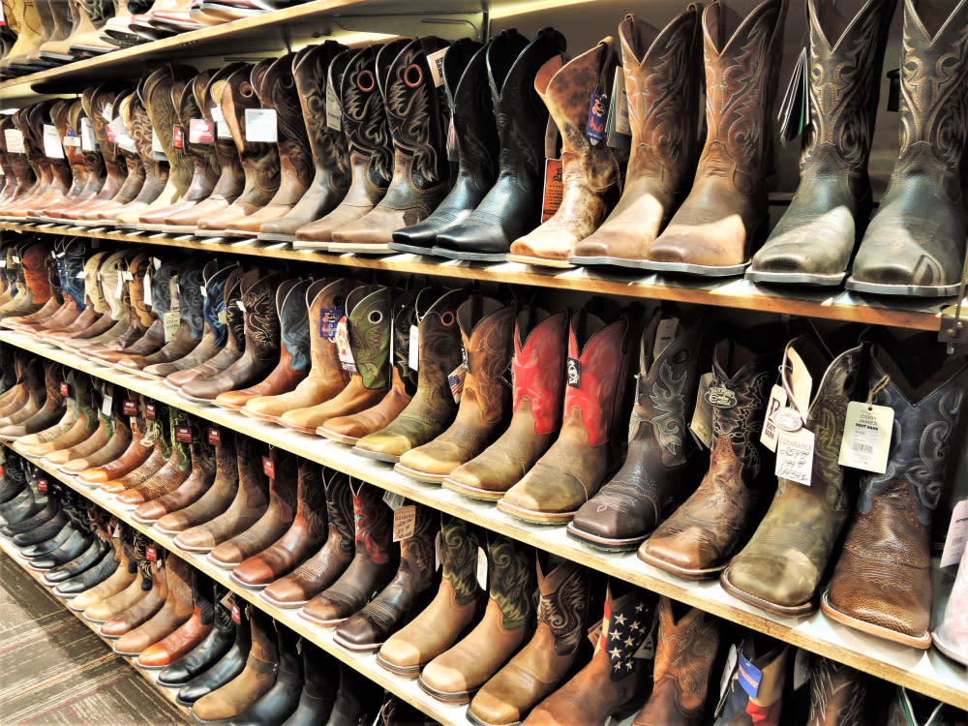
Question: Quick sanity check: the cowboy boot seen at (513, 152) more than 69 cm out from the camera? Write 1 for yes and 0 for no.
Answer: 1

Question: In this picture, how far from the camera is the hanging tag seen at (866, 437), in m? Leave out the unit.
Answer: 1.036

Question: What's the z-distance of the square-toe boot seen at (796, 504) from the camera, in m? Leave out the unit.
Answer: 1.122

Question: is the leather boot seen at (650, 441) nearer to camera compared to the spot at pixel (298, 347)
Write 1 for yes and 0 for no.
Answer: 1

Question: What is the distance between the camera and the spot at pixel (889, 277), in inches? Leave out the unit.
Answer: 36.6

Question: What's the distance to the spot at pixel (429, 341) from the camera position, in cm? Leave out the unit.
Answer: 151.4

